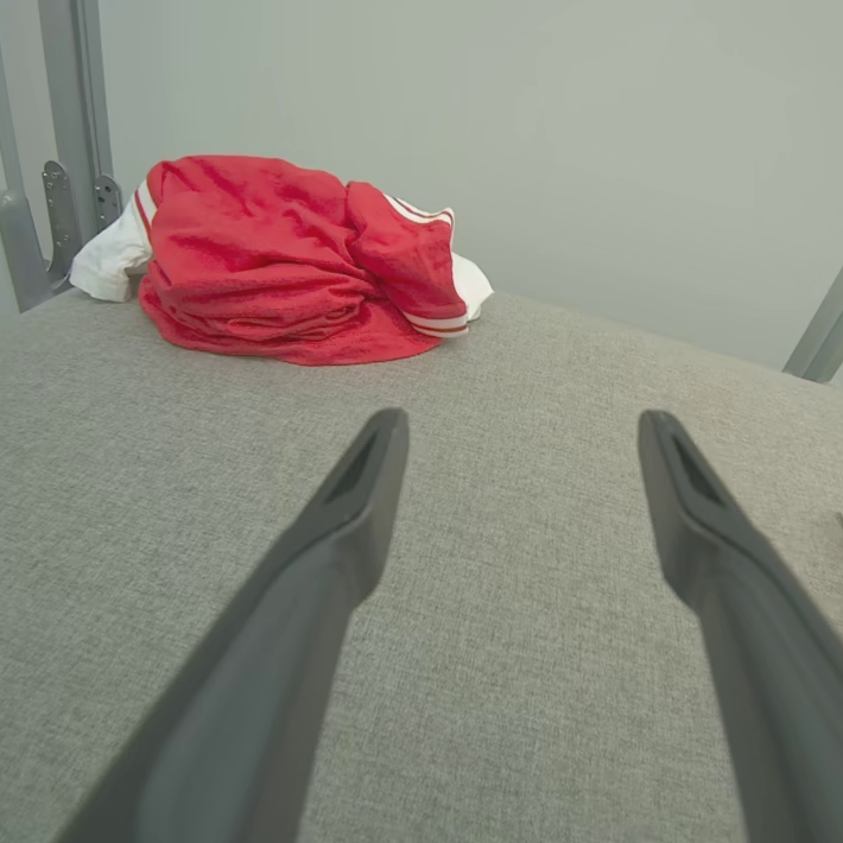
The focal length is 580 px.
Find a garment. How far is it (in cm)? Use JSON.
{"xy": [306, 274], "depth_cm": 30.5}
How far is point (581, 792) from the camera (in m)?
0.179
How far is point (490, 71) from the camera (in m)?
0.647
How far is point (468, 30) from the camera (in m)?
0.629
